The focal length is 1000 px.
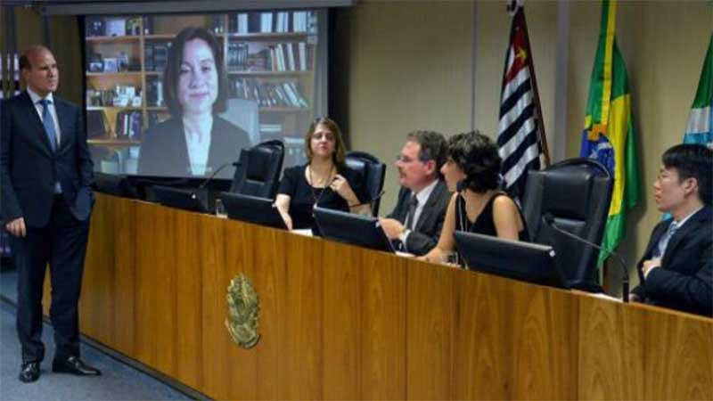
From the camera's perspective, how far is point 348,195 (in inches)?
179

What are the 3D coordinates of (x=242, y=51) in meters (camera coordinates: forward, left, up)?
(6.85, 0.78, 1.02)

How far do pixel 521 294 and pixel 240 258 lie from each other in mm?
1497

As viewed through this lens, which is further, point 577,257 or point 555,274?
point 577,257

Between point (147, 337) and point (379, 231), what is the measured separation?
1.76 metres

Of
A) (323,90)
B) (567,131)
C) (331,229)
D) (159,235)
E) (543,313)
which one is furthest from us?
(323,90)

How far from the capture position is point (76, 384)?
14.2 feet

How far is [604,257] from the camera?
15.8 ft

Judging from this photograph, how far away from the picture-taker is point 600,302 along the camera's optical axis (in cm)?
221

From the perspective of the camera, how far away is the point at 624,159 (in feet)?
16.3

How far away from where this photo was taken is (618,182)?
16.2 feet

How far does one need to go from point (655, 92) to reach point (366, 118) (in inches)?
89.7

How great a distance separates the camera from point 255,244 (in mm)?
3576

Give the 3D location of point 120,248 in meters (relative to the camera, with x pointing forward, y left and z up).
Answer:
(4.57, 1.07, -0.22)

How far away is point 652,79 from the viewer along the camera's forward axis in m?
4.91

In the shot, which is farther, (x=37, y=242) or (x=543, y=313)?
(x=37, y=242)

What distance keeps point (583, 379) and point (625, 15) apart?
3.21 meters

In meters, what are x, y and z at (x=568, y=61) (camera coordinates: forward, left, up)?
(5.37, -1.13, 0.75)

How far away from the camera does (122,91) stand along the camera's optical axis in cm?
733

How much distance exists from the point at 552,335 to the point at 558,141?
3.18m

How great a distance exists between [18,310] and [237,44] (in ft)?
9.59

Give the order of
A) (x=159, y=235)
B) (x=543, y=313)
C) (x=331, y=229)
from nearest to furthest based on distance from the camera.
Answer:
1. (x=543, y=313)
2. (x=331, y=229)
3. (x=159, y=235)

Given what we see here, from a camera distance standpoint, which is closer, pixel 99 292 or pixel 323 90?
pixel 99 292
